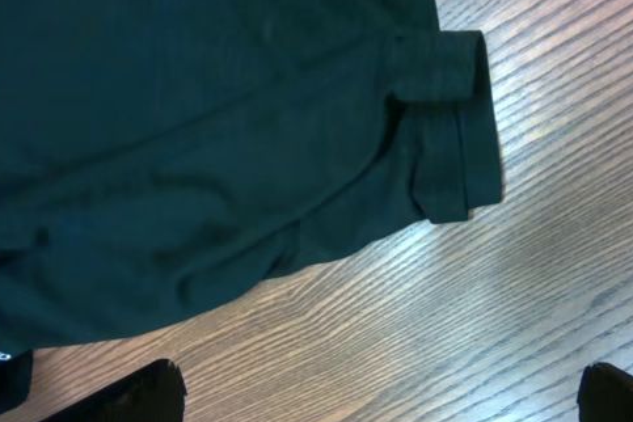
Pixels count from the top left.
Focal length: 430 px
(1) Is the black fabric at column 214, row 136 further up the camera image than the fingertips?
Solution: yes
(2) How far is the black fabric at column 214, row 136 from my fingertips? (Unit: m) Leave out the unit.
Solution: 0.25
